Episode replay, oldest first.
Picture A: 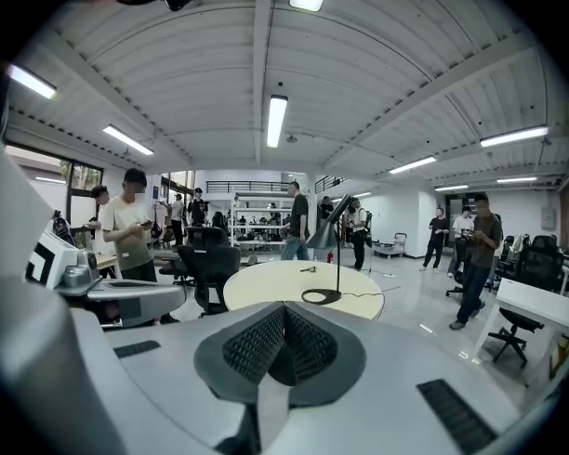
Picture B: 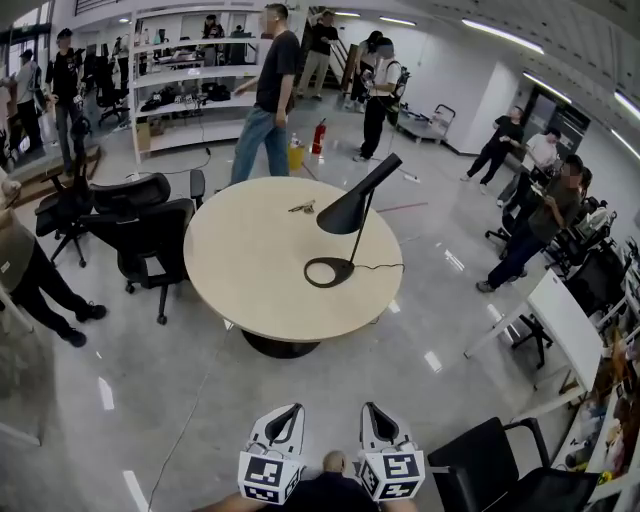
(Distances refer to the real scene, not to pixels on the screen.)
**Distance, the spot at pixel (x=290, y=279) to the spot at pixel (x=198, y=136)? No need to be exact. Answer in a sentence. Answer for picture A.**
It's about 3.3 m.

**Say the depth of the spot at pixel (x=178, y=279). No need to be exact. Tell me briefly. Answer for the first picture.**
Roughly 2.1 m from the viewpoint.

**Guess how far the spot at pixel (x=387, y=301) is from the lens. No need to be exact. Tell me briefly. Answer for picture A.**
Roughly 1.8 m.

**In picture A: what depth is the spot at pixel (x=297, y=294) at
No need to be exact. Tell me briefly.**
Looks like 0.8 m.

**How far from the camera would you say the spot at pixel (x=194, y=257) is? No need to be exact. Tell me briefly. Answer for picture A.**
Around 1.0 m.

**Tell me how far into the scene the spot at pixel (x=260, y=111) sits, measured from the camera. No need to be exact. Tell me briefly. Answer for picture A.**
1.7 m, roughly.

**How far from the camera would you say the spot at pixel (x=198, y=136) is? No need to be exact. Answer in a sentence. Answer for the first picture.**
It's about 2.4 m away.

